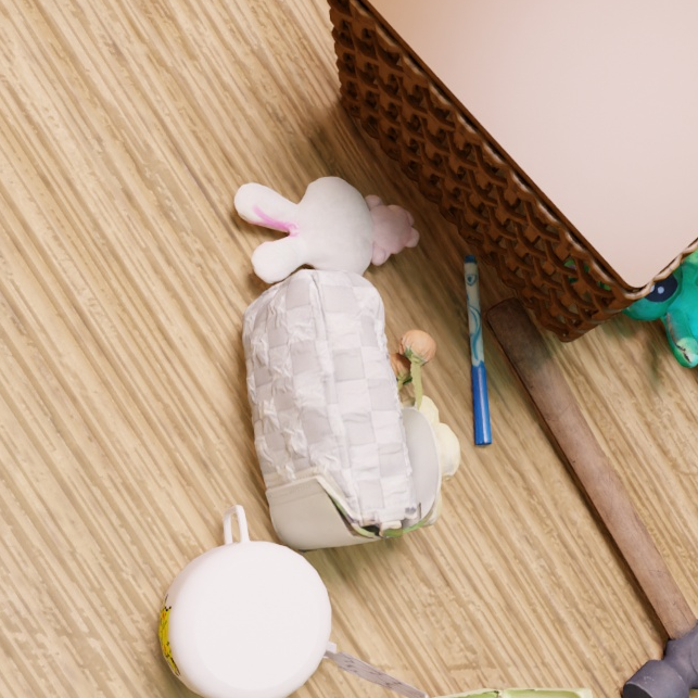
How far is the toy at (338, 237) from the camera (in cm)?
68.4
